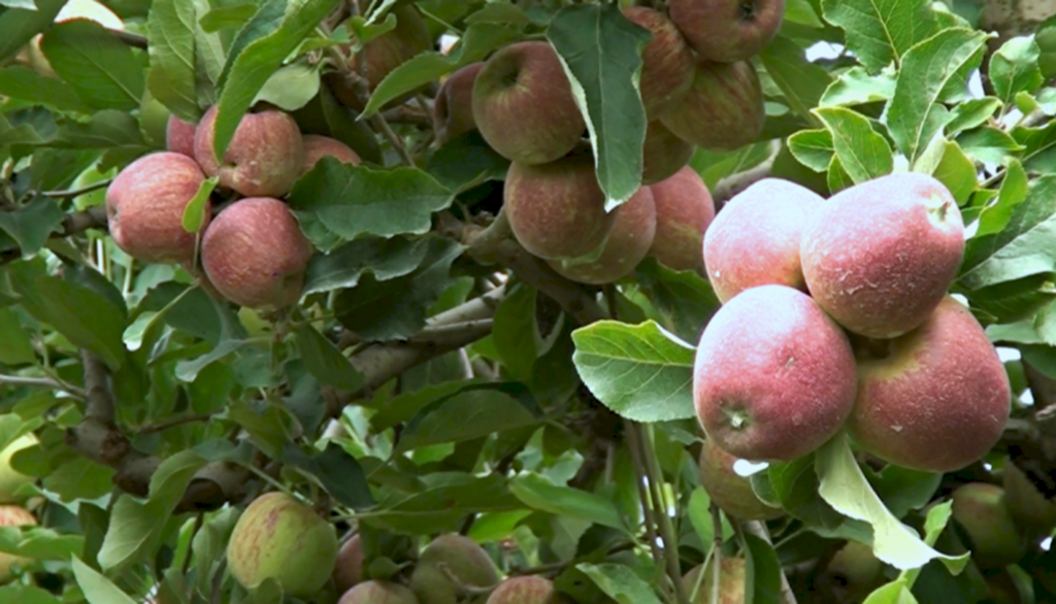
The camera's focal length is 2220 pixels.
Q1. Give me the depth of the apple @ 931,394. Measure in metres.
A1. The depth of the apple @ 931,394 is 0.952 metres.

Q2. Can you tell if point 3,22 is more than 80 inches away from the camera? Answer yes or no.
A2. no

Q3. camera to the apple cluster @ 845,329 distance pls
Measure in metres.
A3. Along the camera's viewing axis, the apple cluster @ 845,329 is 0.968 metres out.

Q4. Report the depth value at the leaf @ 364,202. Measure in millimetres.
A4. The leaf @ 364,202 sits 1278 millimetres from the camera.

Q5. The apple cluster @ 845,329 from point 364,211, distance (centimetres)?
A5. The 3D distance between the apple cluster @ 845,329 and point 364,211 comes to 39.0 centimetres.

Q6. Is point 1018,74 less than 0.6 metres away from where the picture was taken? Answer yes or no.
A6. no

